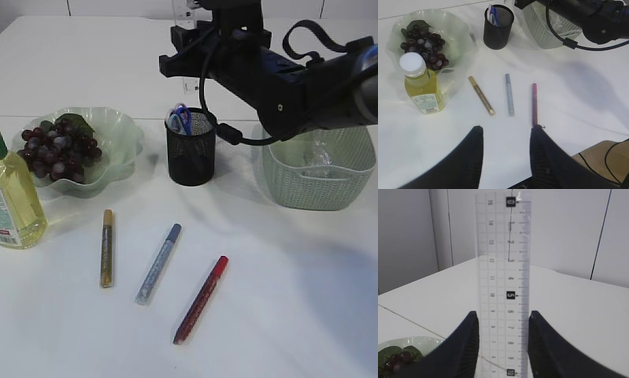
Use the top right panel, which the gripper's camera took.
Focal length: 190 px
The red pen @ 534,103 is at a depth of 54.4 cm.
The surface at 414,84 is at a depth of 36.4 cm.
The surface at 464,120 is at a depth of 50.5 cm.
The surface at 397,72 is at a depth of 53.2 cm.
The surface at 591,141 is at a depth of 53.7 cm.
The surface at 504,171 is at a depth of 46.9 cm.
